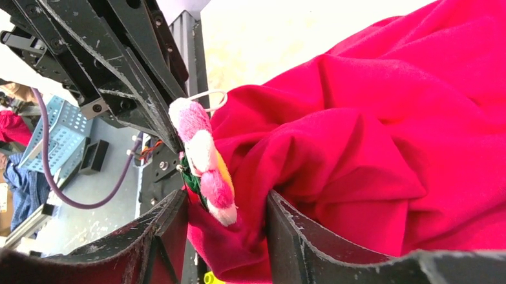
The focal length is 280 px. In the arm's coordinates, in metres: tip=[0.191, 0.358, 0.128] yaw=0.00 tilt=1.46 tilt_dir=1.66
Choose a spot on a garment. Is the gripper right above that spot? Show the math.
Garment: pixel (368, 133)
Going straight down, the gripper lands at: (224, 195)
Offset right in the picture ~ 0.068 m
Offset up in the picture ~ 0.035 m
Picture right, in the arm's axes = (cos(yaw), sin(yaw)) = (cos(0.00), sin(0.00)) = (1.000, 0.000)
Picture up, in the arm's axes = (-sin(yaw), cos(yaw)) = (0.000, 1.000)
Move = offset right * picture right + offset up * picture up = 0.068 * (1.000, 0.000) + 0.035 * (0.000, 1.000) = (0.068, 0.035) m
Target = tip + move = (0.191, 0.358) + (0.068, 0.035) = (0.259, 0.393) m
Distance to move = sqrt(0.068**2 + 0.035**2) = 0.076 m
Lined up (within 0.02 m)? 0.076 >= 0.02, so no
